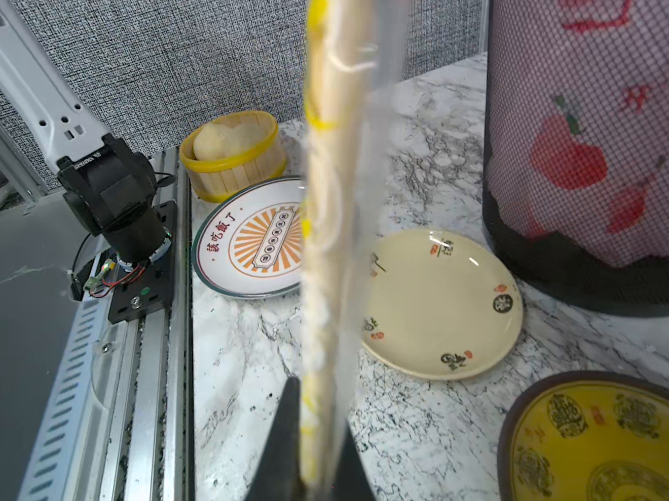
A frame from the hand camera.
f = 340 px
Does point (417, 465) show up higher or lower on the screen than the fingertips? lower
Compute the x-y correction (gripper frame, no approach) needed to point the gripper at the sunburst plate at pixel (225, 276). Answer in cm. 10.2 centimeters left; 15.9 centimeters down
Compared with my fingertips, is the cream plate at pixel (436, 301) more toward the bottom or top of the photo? top
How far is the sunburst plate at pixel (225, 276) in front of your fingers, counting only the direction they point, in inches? 10.1 inches
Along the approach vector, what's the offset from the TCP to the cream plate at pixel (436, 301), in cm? 18.7 centimeters
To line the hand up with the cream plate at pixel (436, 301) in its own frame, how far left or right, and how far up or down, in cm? 11.6 centimeters right; 13.1 centimeters down
